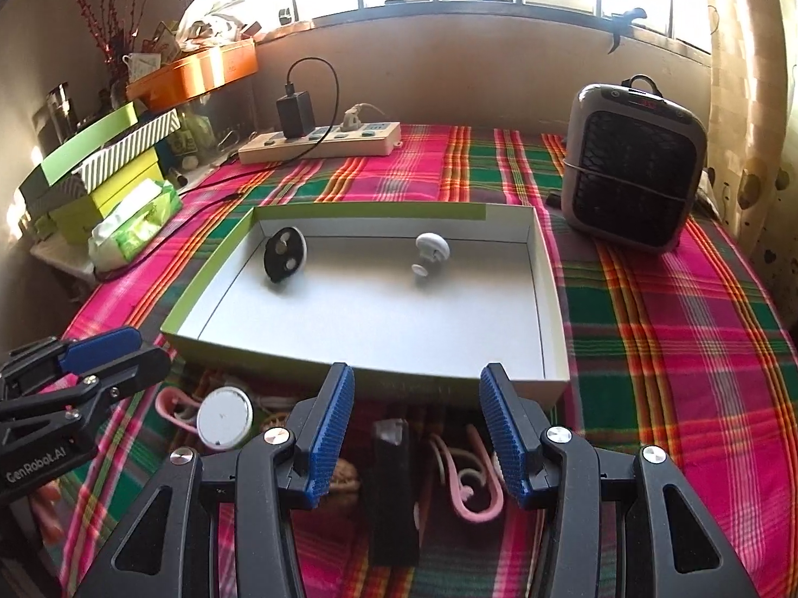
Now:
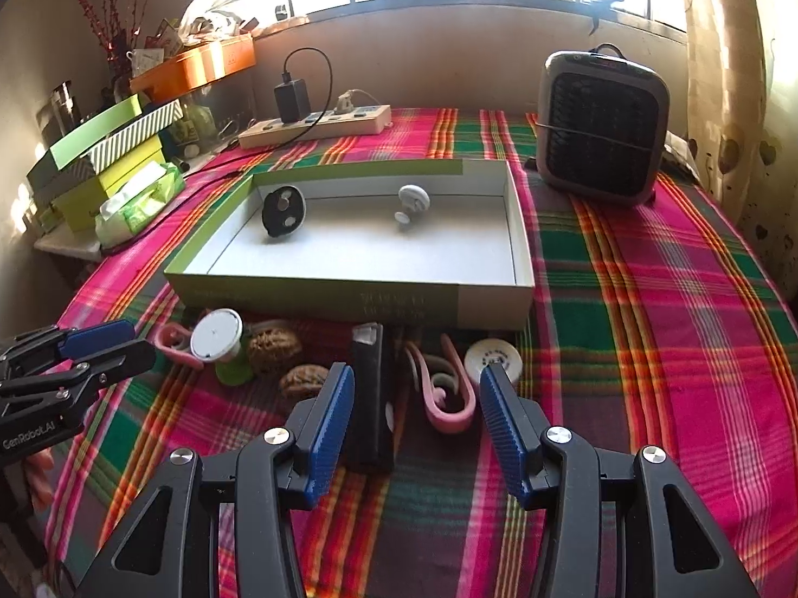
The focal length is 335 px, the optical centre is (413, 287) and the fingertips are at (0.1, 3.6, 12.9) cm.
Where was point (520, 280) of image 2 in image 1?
[549, 359]
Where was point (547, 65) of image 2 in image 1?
[580, 98]
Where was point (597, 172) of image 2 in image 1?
[626, 220]
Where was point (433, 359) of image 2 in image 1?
[460, 454]
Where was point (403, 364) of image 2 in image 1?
[426, 451]
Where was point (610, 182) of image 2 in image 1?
[639, 231]
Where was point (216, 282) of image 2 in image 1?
[218, 349]
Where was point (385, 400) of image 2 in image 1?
[413, 500]
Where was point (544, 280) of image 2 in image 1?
[570, 350]
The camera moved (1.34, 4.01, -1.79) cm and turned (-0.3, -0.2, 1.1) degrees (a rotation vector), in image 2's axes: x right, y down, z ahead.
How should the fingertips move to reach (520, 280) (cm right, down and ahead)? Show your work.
Same point in image 1: (549, 359)
Lens distortion: small
Corrected for the turn = (549, 359) rotated by (0.3, 0.2, -1.1) degrees = (552, 355)
Shift in y = 355 - 280 = 75 px
Pixels from centre = 355 - 287 = 68 px
Depth = (focal length * move down - pixels from centre * move ahead) / shift = (335 * 4.01 - 68 * (-1.79)) / 75 = (1343.35 - (-121.72)) / 75 = 1465.07 / 75 = 19.5 cm
Right of the camera: about 6.5 cm
Down from the camera: about -0.4 cm
From the fingertips = (right, down, depth) - fingertips = (6.5, -0.4, 19.5) - (0.1, 3.6, 12.9) = (6.4, -4.0, 6.6) cm
If I closed now, would that point be between the fingertips? no
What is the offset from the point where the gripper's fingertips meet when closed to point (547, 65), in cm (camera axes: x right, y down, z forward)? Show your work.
Same point in image 1: (580, 98)
Lens distortion: too large to triangulate
Depth by eye: about 22.0 cm
Right of the camera: about 11.3 cm
Down from the camera: about -18.8 cm
From the fingertips = (right, down, depth) - fingertips = (11.3, -18.8, 22.0) - (0.1, 3.6, 12.9) = (11.2, -22.4, 9.1) cm
If I closed now, would that point be between the fingertips? no
